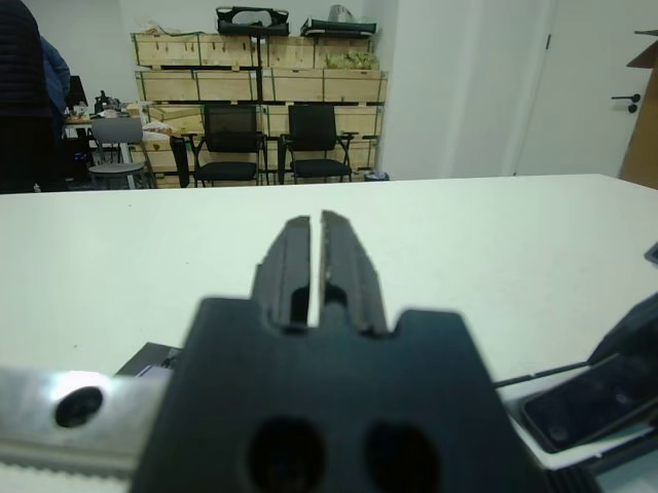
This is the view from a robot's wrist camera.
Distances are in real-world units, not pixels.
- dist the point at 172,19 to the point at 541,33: 115.5 inches
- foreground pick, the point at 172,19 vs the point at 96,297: The point at 96,297
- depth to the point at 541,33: 81.5 inches
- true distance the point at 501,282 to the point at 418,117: 97.6 inches
